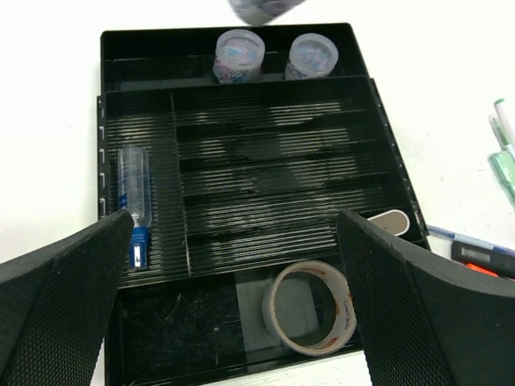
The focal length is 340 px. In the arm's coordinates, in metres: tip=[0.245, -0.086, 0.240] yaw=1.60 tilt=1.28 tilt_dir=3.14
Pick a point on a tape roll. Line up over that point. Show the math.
Tape roll: at (309, 307)
Going straight down, the gripper lands at: (215, 294)
Offset right in the picture ≈ 0.099 m
Offset up in the picture ≈ -0.013 m
Picture right, in the arm's axes = (cos(yaw), sin(yaw)) = (cos(1.60), sin(1.60)) = (-0.029, 1.000)
Picture up, in the arm's axes = (-sin(yaw), cos(yaw)) = (-1.000, -0.029)
Move = offset right × picture right + offset up × picture up = 0.099 × (-0.029, 1.000) + (-0.013) × (-1.000, -0.029) = (0.010, 0.099) m
New position = tip + move = (0.245, -0.086) + (0.010, 0.099) = (0.255, 0.013) m
Distance to move = √(0.010² + 0.099²) = 0.100 m
Lined up before the move (within 0.02 m)? 0.100 ≥ 0.02, so no
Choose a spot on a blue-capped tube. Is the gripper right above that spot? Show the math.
Blue-capped tube: at (134, 194)
Going straight down, the gripper lands at: (215, 294)
Offset right in the picture ≈ -0.087 m
Offset up in the picture ≈ 0.094 m
Picture right, in the arm's axes = (cos(yaw), sin(yaw)) = (cos(1.60), sin(1.60)) = (-0.029, 1.000)
Picture up, in the arm's axes = (-sin(yaw), cos(yaw)) = (-1.000, -0.029)
Move = offset right × picture right + offset up × picture up = -0.087 × (-0.029, 1.000) + 0.094 × (-1.000, -0.029) = (-0.091, -0.090) m
New position = tip + move = (0.245, -0.086) + (-0.091, -0.090) = (0.154, -0.176) m
Distance to move = √((-0.091)² + (-0.090)²) = 0.128 m
Lined up (within 0.02 m)? 0.128 ≥ 0.02, so no
